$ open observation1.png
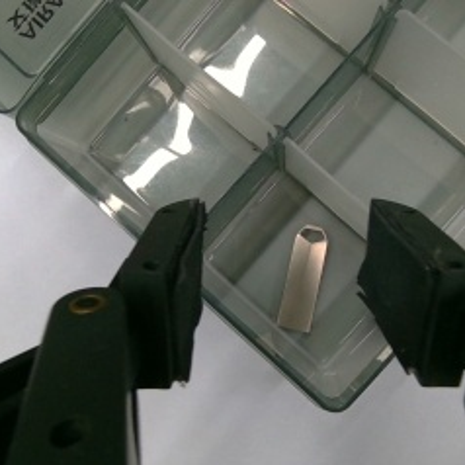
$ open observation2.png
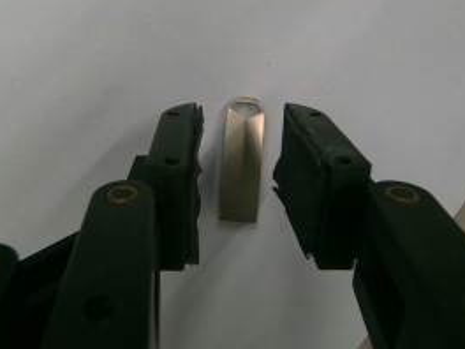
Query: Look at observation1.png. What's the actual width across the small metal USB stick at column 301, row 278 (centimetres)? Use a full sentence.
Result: In reality, the small metal USB stick at column 301, row 278 is 1.1 centimetres wide.
